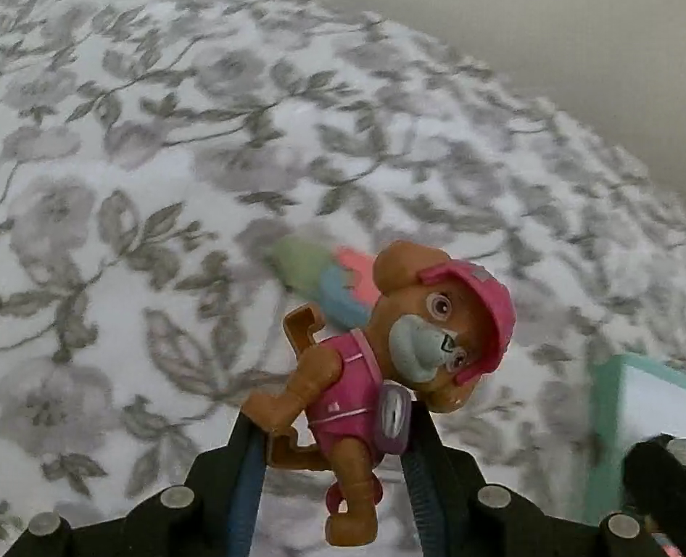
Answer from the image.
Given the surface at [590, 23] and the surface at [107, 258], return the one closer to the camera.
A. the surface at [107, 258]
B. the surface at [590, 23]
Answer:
A
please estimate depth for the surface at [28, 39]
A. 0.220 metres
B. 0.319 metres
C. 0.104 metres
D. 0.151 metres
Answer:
B
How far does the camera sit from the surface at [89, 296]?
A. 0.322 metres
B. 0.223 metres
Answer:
B
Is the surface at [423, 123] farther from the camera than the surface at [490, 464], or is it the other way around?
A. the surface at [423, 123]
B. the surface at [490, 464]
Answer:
A
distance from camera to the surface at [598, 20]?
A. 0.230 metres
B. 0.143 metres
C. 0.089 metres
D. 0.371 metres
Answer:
D
